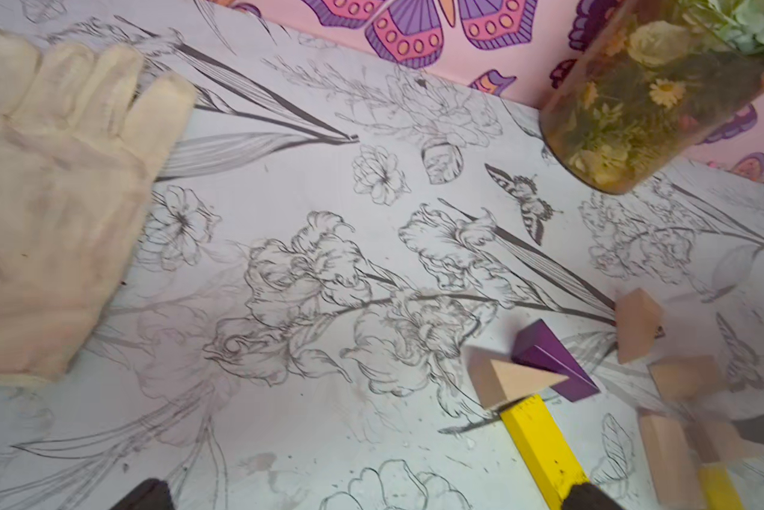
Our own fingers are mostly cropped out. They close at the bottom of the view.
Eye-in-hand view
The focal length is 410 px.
From the fingertips, how far forward (along the gripper axis) is the yellow bar located at x=555, y=469? Answer: 12.3 cm more.
Looking at the image, how far left or right of the fingertips is the yellow bar located at x=555, y=469? Answer: For the yellow bar located at x=555, y=469: 12.3 cm right.
